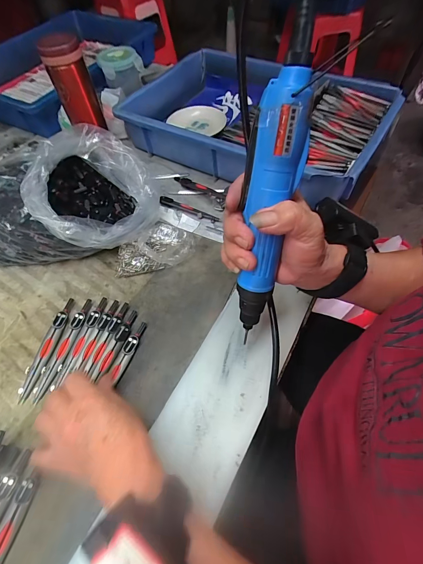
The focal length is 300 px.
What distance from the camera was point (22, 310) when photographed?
41.3 cm

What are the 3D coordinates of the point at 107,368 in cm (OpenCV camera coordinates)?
(-12.0, 10.0, 35.0)

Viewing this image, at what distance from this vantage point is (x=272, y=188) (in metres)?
0.22

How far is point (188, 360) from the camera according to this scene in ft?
1.17

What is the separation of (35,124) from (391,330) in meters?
0.73

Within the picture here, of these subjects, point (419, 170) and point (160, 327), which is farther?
point (419, 170)

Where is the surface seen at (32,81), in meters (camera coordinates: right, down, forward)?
(-0.462, -0.517, 0.784)

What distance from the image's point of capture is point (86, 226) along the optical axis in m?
0.39

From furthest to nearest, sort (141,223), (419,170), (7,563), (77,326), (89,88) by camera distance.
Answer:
(419,170) → (89,88) → (141,223) → (77,326) → (7,563)

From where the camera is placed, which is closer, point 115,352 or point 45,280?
point 115,352

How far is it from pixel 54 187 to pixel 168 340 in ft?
0.91

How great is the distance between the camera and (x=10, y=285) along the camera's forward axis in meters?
0.44

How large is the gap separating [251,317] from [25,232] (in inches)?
12.59

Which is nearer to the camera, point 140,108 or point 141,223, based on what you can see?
point 141,223

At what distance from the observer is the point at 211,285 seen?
41.7 centimetres

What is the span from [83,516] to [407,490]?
26.9 cm

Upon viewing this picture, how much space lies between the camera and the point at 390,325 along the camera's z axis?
0.27 m

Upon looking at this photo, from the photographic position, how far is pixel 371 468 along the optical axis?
8.80 inches

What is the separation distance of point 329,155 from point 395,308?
13.34 inches

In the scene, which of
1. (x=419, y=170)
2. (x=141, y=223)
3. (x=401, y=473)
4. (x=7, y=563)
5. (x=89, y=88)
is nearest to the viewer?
(x=401, y=473)

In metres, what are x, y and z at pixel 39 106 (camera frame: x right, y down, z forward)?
(-0.337, -0.342, 0.594)

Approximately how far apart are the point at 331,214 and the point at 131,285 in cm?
27.3

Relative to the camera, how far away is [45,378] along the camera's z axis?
35.3 cm
